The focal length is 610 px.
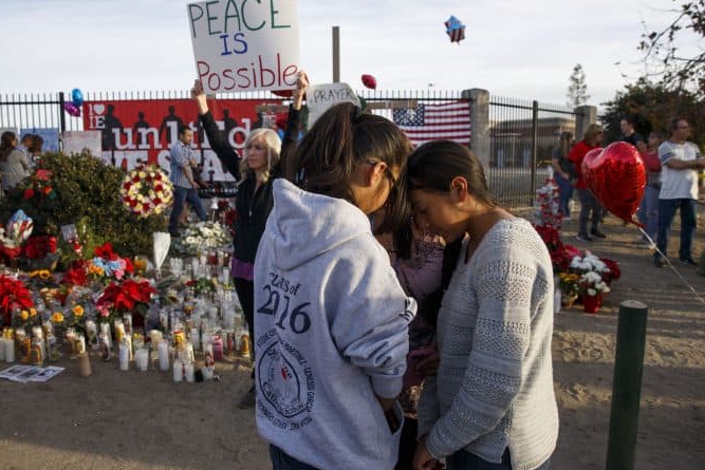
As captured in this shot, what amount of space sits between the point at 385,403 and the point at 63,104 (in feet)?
44.1

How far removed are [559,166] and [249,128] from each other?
6.27 meters

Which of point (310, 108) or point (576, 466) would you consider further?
point (310, 108)

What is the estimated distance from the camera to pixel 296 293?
1.39 m

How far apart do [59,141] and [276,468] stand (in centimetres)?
1315

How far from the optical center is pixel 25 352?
469 cm

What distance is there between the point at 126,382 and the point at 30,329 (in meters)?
1.32

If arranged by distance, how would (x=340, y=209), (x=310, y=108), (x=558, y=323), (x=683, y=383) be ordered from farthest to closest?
(x=310, y=108) → (x=558, y=323) → (x=683, y=383) → (x=340, y=209)

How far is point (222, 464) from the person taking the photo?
3.27m

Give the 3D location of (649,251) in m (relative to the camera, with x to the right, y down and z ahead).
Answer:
(4.36, 0.25, 8.96)

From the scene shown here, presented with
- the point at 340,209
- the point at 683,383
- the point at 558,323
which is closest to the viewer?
the point at 340,209

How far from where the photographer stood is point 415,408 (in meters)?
1.97

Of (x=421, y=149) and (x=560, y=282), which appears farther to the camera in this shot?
(x=560, y=282)

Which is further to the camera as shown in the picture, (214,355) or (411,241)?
(214,355)

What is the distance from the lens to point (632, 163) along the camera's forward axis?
3.91 meters

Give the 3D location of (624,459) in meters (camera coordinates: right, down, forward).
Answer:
(1.32, 1.09, 2.96)

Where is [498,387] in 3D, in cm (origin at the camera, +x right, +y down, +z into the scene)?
(35, 36, 146)

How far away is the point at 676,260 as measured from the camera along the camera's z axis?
27.1 feet

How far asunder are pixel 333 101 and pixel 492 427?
21.4 ft

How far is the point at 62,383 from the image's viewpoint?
14.0ft

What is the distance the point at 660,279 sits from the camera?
24.2 feet

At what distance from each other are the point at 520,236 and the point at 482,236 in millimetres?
118

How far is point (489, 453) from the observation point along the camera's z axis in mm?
1555
